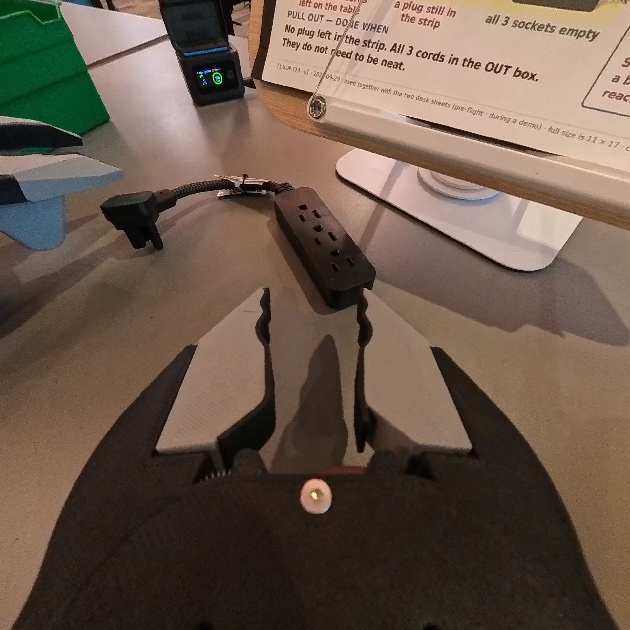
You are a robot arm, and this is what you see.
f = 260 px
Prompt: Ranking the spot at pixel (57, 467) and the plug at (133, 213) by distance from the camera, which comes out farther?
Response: the plug at (133, 213)

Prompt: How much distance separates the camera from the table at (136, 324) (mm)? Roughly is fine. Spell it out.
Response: one hundred ninety-five millimetres

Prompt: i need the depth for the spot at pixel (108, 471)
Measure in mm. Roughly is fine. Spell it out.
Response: fifty-seven millimetres

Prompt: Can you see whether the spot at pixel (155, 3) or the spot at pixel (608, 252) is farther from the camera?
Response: the spot at pixel (155, 3)

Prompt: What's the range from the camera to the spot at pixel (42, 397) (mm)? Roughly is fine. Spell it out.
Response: one hundred sixty-eight millimetres

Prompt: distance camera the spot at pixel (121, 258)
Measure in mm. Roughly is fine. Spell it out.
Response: two hundred twenty-nine millimetres

